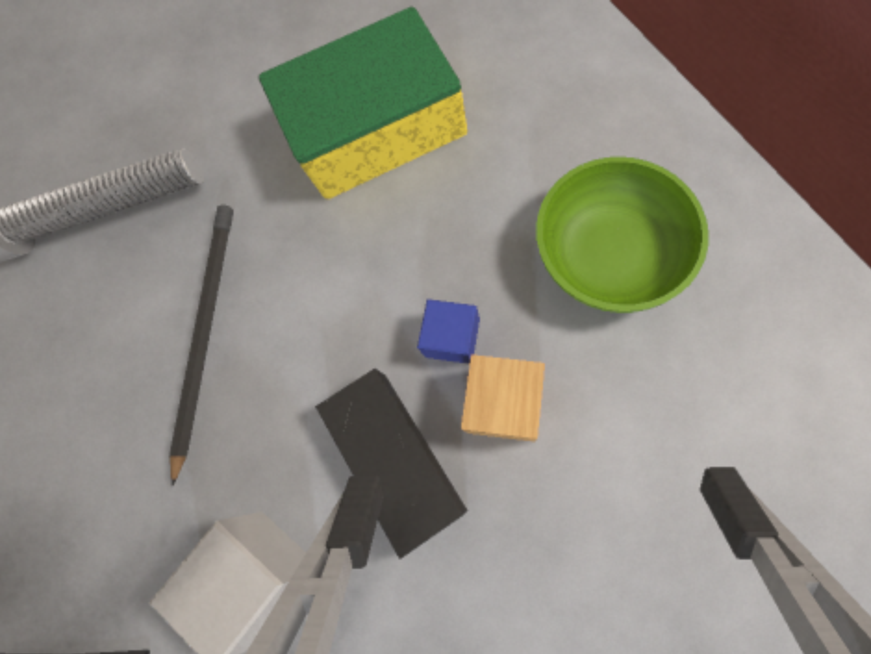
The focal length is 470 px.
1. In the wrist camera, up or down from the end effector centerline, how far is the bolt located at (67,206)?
up: 0.7 inches
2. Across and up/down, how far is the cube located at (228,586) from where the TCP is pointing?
left: 4.3 inches, then down: 3.8 inches
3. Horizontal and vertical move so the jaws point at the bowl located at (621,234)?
right: 2.4 inches, then up: 0.2 inches
